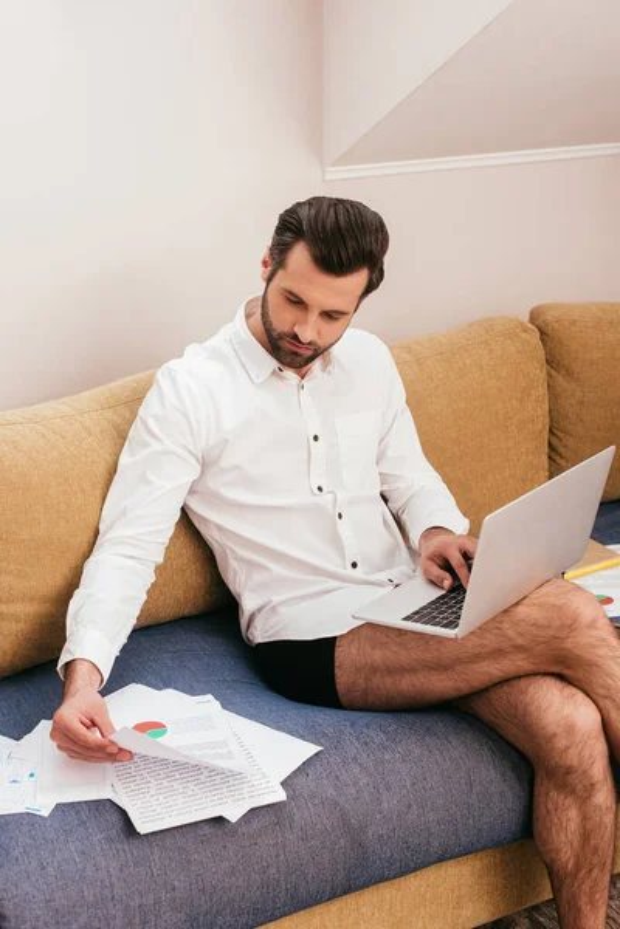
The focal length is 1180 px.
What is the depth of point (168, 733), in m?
1.67
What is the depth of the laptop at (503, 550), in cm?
174.5
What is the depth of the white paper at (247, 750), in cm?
168.1
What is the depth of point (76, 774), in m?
1.59
